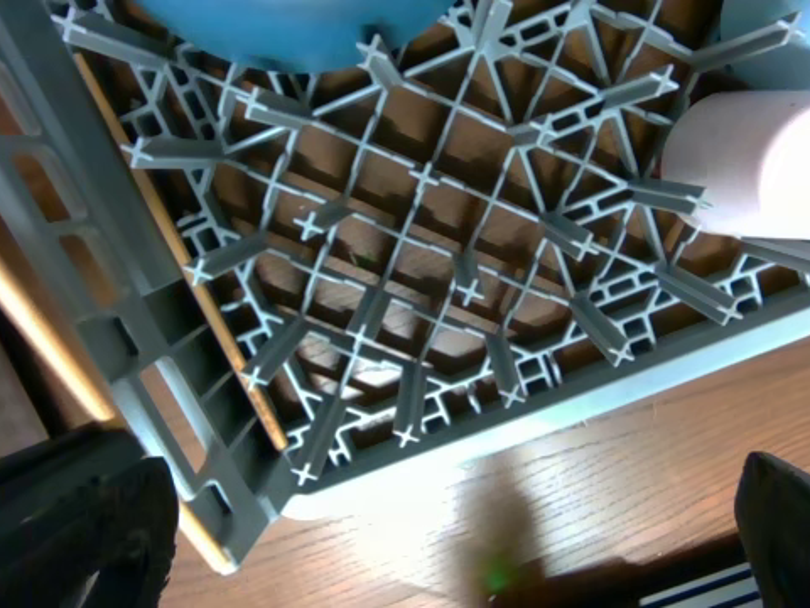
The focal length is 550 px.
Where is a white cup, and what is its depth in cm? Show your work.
Location: (792, 152)
Endpoints: (781, 92), (781, 237)
Span in pixels = 237 - 92 = 145 px
Real span ≈ 6.1 cm
Depth = focal length × real span / span in pixels = 550 × 6.1 / 145 = 23.1 cm
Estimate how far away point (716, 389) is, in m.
0.358
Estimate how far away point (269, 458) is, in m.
0.337
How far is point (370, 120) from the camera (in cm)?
29.9
